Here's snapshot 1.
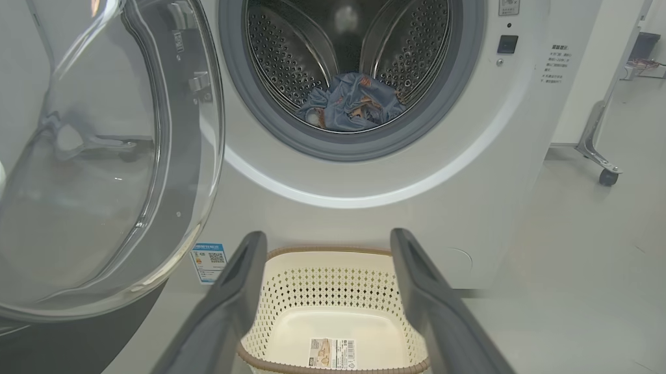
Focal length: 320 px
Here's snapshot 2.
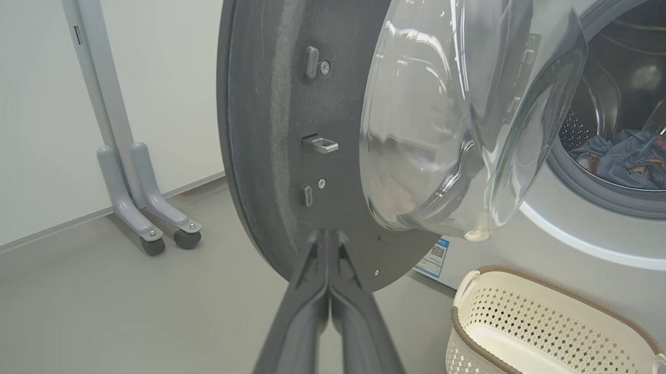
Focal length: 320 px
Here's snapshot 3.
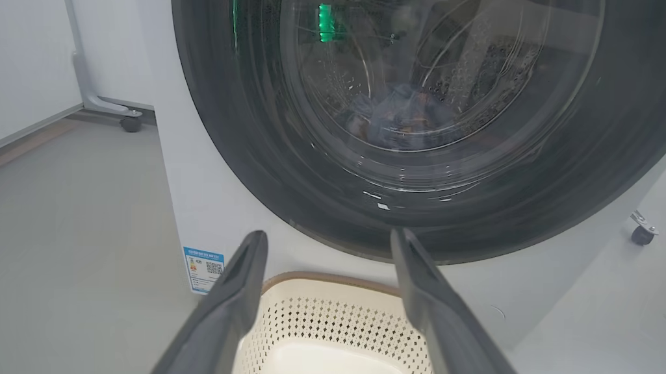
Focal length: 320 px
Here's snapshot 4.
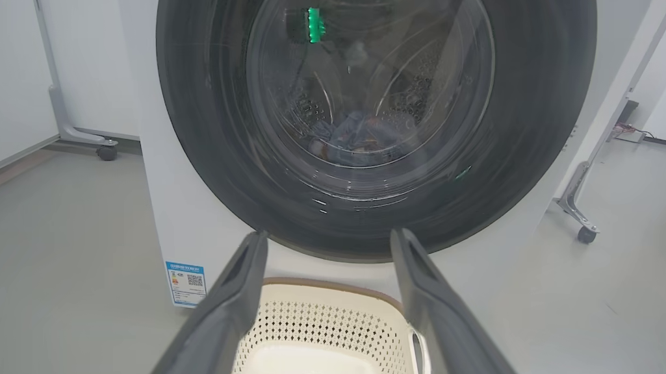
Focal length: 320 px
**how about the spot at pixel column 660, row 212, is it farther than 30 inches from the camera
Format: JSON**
{"answer": true}

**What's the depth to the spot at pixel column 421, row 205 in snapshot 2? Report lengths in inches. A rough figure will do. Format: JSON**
{"answer_in": 9}

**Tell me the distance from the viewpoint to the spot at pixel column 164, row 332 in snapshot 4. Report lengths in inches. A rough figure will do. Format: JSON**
{"answer_in": 21}

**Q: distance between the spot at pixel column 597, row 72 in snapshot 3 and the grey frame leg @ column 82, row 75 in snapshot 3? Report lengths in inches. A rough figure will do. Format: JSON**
{"answer_in": 49}

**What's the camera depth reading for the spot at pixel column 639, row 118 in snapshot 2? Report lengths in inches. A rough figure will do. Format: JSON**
{"answer_in": 25}

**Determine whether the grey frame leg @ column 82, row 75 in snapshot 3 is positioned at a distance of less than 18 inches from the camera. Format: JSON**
{"answer": false}

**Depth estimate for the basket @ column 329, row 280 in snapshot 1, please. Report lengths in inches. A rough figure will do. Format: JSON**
{"answer_in": 22}

